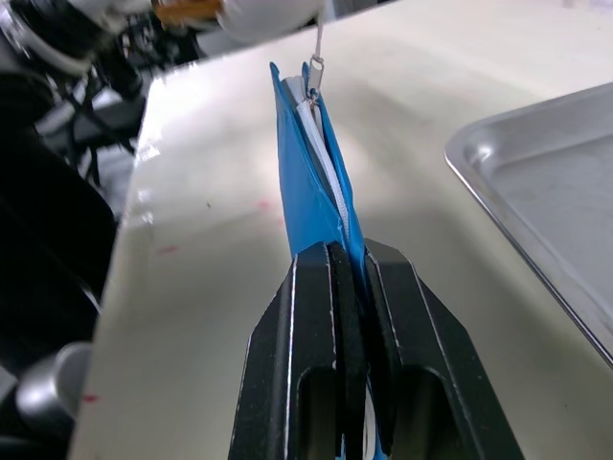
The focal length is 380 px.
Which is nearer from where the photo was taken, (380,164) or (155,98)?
(380,164)

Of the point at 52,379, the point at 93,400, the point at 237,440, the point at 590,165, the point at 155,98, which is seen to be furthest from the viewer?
the point at 155,98

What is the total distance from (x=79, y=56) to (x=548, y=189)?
14.84 inches

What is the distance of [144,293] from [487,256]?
217 mm

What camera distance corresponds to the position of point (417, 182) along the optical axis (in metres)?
0.272

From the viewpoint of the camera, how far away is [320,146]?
0.116 meters

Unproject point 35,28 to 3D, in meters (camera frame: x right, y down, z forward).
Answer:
(-0.210, -0.155, 0.291)

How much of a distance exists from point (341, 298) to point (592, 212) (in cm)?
21.7

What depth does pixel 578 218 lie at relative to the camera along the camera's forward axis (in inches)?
8.34

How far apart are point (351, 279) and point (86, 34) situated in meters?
0.340

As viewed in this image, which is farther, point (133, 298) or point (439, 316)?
point (133, 298)

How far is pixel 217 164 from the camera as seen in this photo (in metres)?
0.365

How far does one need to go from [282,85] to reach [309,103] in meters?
0.027

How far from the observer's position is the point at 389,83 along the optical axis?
42.4 centimetres

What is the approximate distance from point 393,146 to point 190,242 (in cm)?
18.5

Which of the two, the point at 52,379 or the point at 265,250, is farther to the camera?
the point at 52,379

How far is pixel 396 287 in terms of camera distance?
69 millimetres

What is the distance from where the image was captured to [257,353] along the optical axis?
6.2 cm

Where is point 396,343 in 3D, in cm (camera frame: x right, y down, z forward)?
(1.5, 1.9, 6.0)

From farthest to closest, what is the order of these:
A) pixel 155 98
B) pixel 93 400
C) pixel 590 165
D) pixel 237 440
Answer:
pixel 155 98 → pixel 590 165 → pixel 93 400 → pixel 237 440

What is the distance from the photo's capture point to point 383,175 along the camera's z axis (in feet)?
0.945

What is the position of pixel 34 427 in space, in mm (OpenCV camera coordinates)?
(-226, 170, 311)

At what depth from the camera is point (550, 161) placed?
0.255 metres
